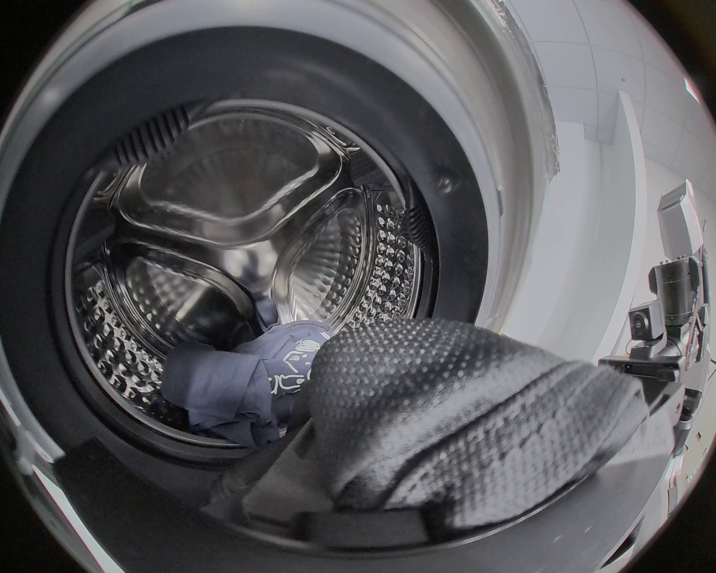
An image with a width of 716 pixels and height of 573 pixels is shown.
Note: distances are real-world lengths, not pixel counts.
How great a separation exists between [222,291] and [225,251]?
7.1 cm

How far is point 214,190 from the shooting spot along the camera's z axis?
239 mm

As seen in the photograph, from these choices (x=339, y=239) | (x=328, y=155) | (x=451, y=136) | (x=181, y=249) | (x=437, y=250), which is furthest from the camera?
(x=339, y=239)

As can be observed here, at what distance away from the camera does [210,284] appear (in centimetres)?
27.7

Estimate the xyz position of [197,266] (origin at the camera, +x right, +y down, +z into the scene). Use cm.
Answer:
(-25.8, -3.0, 25.5)

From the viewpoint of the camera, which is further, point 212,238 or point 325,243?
point 325,243

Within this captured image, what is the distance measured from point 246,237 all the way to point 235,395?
9.00 inches

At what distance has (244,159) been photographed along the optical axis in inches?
9.82

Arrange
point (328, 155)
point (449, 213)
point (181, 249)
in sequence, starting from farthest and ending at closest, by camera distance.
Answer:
point (328, 155)
point (181, 249)
point (449, 213)

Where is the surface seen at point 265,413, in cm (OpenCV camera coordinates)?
(-11.2, 15.4, 19.4)

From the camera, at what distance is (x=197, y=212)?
23.2 cm

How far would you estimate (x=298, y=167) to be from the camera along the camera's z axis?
0.30m

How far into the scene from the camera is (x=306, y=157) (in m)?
0.30

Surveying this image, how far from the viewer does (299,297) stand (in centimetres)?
37.4

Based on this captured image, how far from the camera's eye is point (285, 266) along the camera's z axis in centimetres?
33.0

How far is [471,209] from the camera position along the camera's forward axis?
10.0 cm

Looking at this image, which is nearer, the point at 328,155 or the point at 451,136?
the point at 451,136

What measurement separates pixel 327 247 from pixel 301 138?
0.688 ft

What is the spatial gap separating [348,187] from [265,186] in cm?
15.6

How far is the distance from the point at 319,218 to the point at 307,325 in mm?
196

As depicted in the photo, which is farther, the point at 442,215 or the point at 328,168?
the point at 328,168

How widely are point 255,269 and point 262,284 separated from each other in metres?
0.03

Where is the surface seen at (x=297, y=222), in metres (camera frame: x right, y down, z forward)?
(-0.105, -0.109, 0.318)
